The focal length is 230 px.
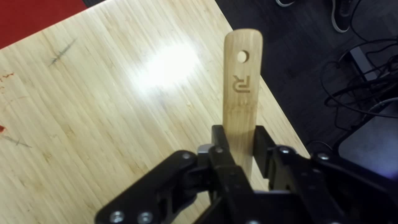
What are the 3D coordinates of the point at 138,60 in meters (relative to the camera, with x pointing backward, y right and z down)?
(-0.287, -0.077, -0.066)

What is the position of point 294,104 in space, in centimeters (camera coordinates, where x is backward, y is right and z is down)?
(-128.6, 53.9, -4.8)

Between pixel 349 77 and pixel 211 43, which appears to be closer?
pixel 211 43

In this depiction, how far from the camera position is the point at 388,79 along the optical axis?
840mm

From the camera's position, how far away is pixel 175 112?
0.949 feet

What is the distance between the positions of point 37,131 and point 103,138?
71 millimetres

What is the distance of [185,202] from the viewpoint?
12.0cm

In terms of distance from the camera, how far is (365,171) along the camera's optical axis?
108 mm

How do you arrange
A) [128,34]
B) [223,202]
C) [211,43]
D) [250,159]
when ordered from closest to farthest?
[223,202]
[250,159]
[128,34]
[211,43]

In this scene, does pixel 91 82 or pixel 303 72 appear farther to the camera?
pixel 303 72

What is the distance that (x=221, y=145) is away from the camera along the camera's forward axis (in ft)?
0.444

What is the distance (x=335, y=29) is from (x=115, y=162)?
1544mm

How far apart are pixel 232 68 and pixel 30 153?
0.806 ft

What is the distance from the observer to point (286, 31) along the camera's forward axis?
1.317 meters

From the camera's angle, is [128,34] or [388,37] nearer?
[128,34]

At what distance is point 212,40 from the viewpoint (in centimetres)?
30.8

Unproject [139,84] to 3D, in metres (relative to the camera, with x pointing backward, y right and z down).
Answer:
(-0.284, -0.074, -0.035)

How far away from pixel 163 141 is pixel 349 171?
0.209 meters

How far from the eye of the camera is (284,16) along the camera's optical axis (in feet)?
4.326

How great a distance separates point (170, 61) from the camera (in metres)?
0.295

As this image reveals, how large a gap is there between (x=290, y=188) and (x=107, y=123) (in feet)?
0.752

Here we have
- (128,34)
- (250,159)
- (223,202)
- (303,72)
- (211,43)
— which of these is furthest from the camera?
(303,72)

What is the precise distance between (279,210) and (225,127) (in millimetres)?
80
